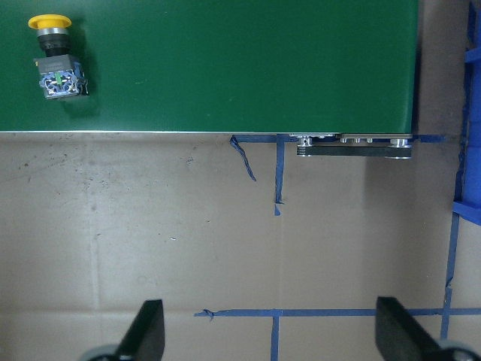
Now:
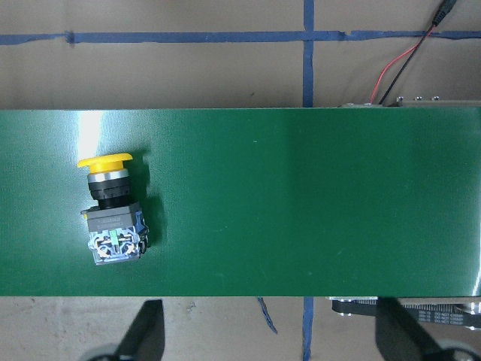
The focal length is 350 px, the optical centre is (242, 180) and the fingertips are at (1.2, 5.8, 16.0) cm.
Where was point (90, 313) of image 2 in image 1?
[111, 165]
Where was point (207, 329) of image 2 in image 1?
[202, 177]
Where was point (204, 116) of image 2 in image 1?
out of view
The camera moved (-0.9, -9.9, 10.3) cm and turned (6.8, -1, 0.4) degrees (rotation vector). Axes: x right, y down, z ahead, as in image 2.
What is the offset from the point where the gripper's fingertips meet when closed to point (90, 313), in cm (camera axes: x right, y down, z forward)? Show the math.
Same point in image 1: (111, 165)
Lens distortion: small
With the camera's turn undone = (111, 165) rotated by (-6.8, 1, -0.4) degrees = (118, 207)
Disparity in y = 207 - 313 = -106 px
Pixels from centre = 207 - 180 = 27 px
Depth = (focal length * move down - pixels from centre * move ahead) / disparity = (350 * (-9.9) - 27 * 10.3) / (-106) = (-3465 - 278.1) / (-106) = -3743.1 / (-106) = 35.3 cm
Right of the camera = (x - centre x) * depth / focal length = (90 - 242) * 35.3 / 350 = -15.3 cm
Down from the camera = (y - centre y) * depth / focal length = (313 - 180) * 35.3 / 350 = 13.4 cm
Offset = (right, down, depth) - fingertips = (-15.3, 13.4, 35.3) - (1.2, 5.8, 16.0) = (-16.5, 7.6, 19.3) cm
If I closed now, would that point be between the fingertips? no
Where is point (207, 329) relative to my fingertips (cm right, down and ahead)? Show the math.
Same point in image 1: (202, 177)
Lens distortion: small
With the camera's turn undone = (202, 177) rotated by (-6.8, 1, -0.4) degrees = (208, 219)
Disparity in y = 219 - 329 = -110 px
Pixels from centre = 219 - 180 = 39 px
Depth = (focal length * move down - pixels from centre * move ahead) / disparity = (350 * (-9.9) - 39 * 10.3) / (-110) = (-3465 - 401.7) / (-110) = -3866.7 / (-110) = 35.2 cm
Right of the camera = (x - centre x) * depth / focal length = (207 - 242) * 35.2 / 350 = -3.5 cm
Down from the camera = (y - centre y) * depth / focal length = (329 - 180) * 35.2 / 350 = 15.0 cm
Offset = (right, down, depth) - fingertips = (-3.5, 15.0, 35.2) - (1.2, 5.8, 16.0) = (-4.7, 9.2, 19.2) cm
If I closed now, would that point be between the fingertips? no
